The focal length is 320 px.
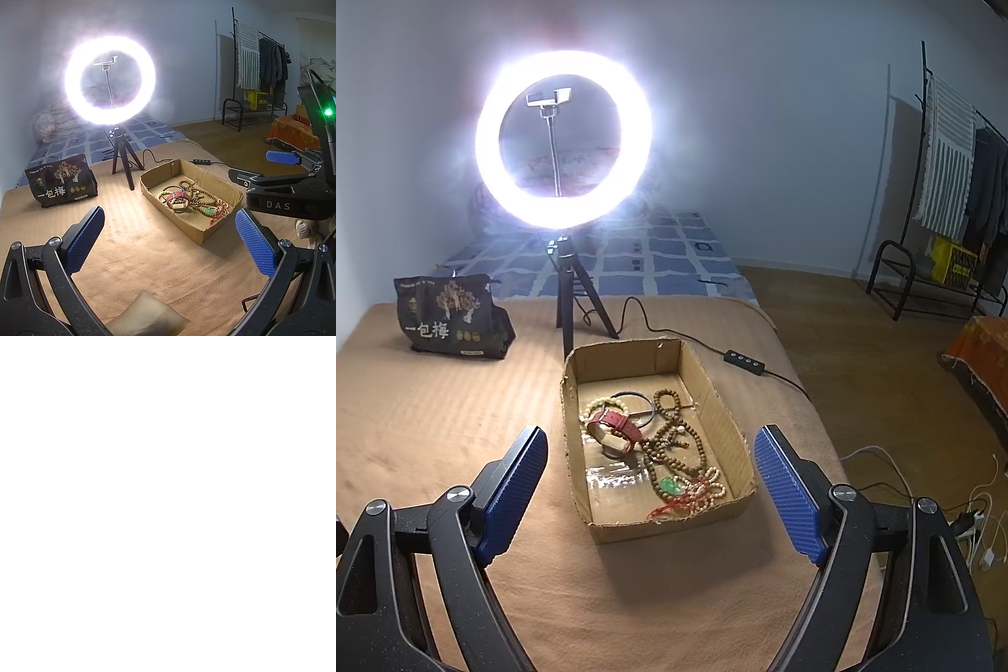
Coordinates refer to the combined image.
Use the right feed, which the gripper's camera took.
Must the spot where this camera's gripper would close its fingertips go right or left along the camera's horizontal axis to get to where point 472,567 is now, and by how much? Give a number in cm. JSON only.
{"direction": "left", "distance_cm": 3.4}

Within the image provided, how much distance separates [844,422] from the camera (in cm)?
85.7

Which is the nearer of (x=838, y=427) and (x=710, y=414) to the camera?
(x=710, y=414)

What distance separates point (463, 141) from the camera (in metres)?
0.878

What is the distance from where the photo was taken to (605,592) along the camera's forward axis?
0.718 feet

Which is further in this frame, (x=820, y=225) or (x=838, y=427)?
(x=820, y=225)

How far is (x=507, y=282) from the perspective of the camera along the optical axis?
0.742 m

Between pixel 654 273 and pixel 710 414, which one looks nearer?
pixel 710 414

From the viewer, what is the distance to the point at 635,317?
2.063ft

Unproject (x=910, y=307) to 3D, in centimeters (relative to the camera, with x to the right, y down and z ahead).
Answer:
(150.8, -18.5, 158.7)

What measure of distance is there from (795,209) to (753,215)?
0.866ft

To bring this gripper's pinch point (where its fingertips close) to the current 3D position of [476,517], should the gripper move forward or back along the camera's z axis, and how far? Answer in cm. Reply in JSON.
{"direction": "back", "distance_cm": 6.8}

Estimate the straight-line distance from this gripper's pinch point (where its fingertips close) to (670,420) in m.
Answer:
0.279

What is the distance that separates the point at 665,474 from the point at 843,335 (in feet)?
4.091

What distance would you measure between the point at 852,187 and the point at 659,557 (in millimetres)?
2065

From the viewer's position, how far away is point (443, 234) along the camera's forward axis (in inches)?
34.78

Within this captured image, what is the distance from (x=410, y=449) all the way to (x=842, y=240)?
2.203 metres

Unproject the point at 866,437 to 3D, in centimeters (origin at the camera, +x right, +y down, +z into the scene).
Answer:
(59.7, 30.1, 80.5)

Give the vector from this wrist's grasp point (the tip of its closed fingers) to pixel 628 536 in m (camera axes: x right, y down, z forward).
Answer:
(-0.029, 0.146, 0.123)

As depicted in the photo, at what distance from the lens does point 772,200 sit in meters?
1.636

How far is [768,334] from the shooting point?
24.24 inches

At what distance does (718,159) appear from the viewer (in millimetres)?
1498

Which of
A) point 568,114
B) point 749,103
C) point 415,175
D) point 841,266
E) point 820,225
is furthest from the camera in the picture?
point 841,266

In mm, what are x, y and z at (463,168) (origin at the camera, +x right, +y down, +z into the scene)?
(-802, -672, 920)

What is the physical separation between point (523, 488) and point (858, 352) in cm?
138.2

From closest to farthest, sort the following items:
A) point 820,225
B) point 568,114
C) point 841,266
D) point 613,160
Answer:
1. point 613,160
2. point 568,114
3. point 820,225
4. point 841,266

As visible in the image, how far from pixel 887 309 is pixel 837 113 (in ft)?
3.885
